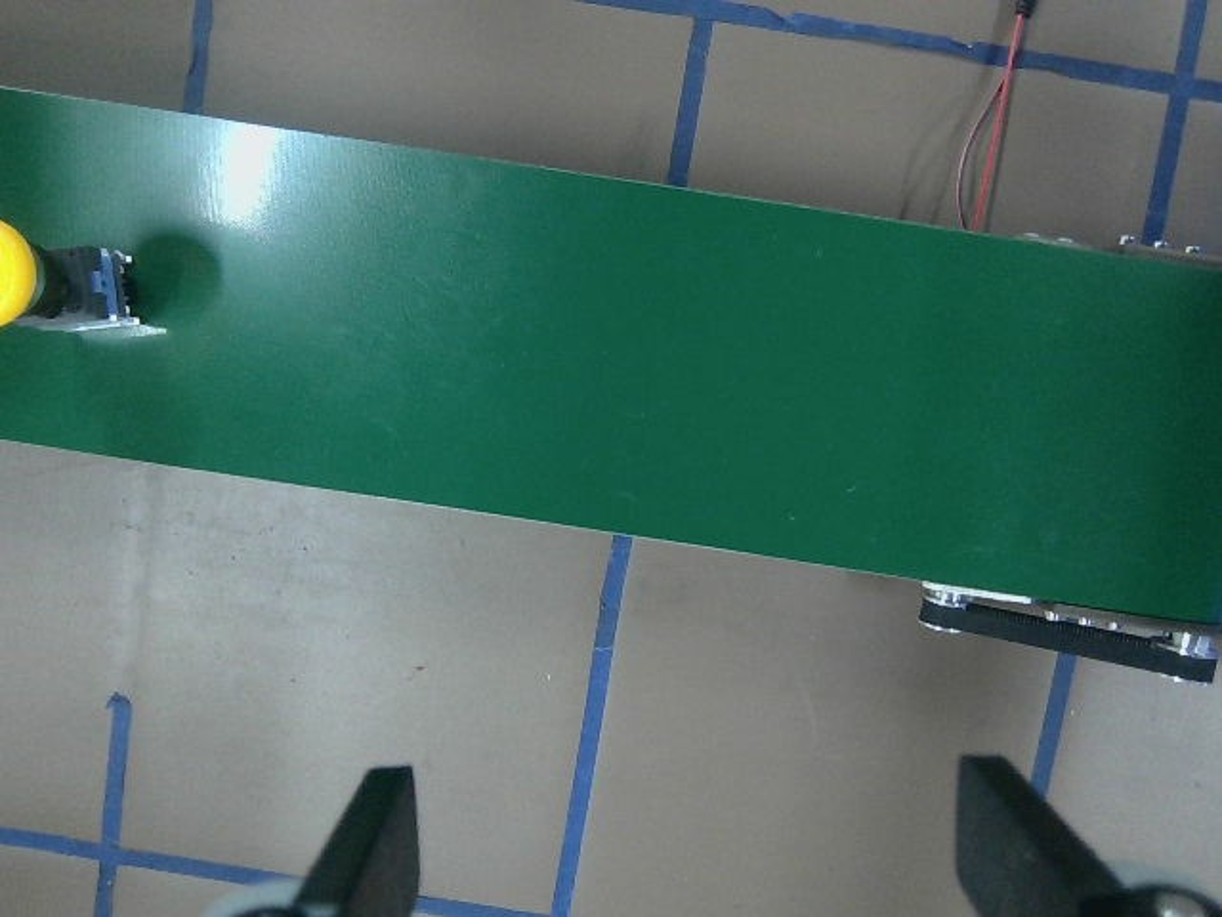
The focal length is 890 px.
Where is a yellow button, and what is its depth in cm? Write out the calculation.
Pixel: (20, 266)
Edge pixels: (19, 234), (19, 316)
Span in the image = 316 - 234 = 82 px
True span ≈ 3.0 cm
Depth = focal length · true span / span in the image = 890 · 3.0 / 82 = 32.6 cm
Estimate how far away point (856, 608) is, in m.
0.46
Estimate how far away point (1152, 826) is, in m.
0.47
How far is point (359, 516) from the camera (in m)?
0.46
